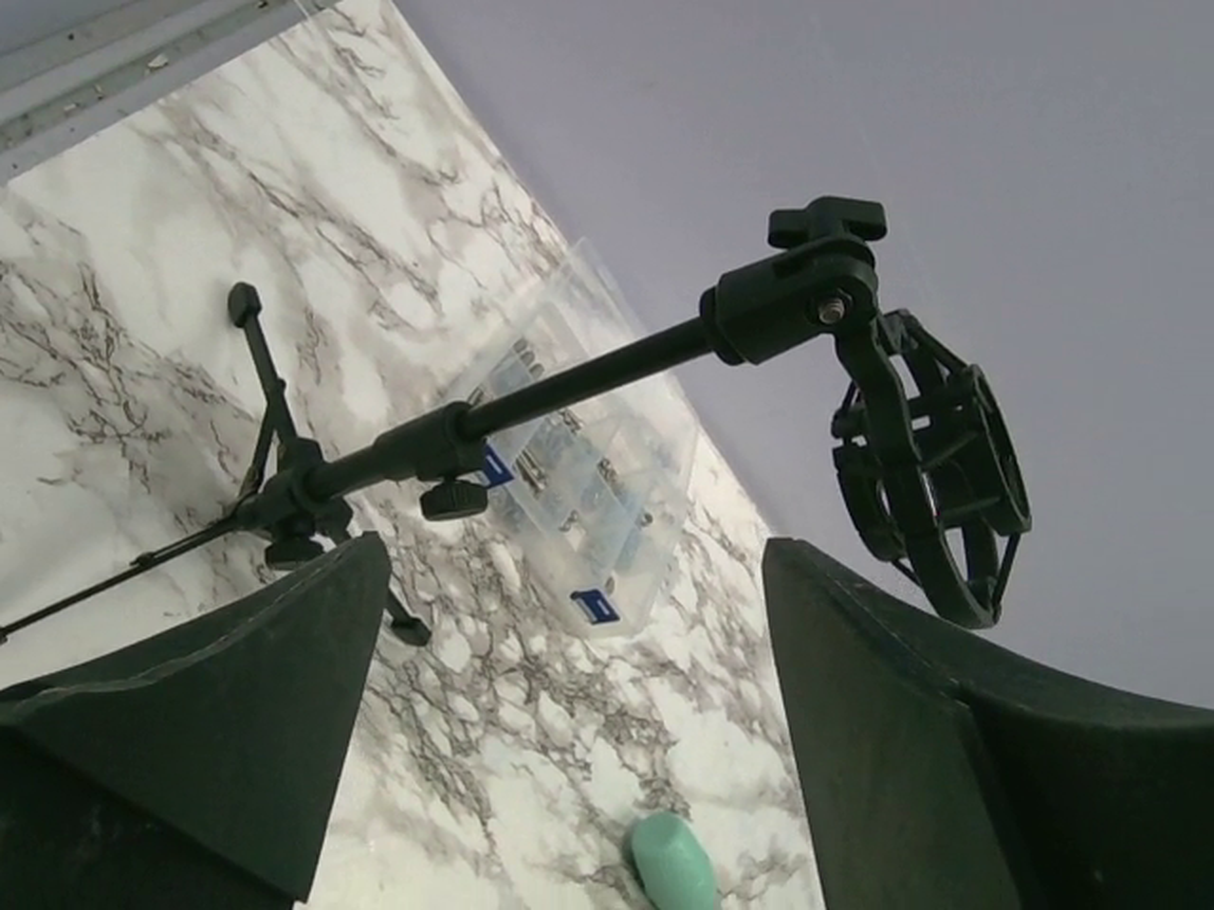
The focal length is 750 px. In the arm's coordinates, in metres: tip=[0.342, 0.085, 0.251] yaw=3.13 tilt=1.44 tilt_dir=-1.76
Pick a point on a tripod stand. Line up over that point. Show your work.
Tripod stand: pixel (475, 427)
Where the gripper would land: (103, 691)
Gap right in the picture: about 0.025 m
Gap up in the picture: about 0.065 m
Picture right, in the arm's axes = (cos(yaw), sin(yaw)) = (cos(3.13), sin(3.13)) = (-1.000, 0.012)
Picture up, in the arm's axes = (-sin(yaw), cos(yaw)) = (-0.012, -1.000)
Move = gap right * picture right + gap up * picture up = 0.025 * (-1.000, 0.012) + 0.065 * (-0.012, -1.000) = (-0.026, -0.065) m
New position = tip + move = (0.342, 0.085) + (-0.026, -0.065) = (0.316, 0.020) m
Distance to move = sqrt((-0.026)^2 + (-0.065)^2) = 0.070 m
Lined up already (within 0.02 m)? 0.070 >= 0.02, so no
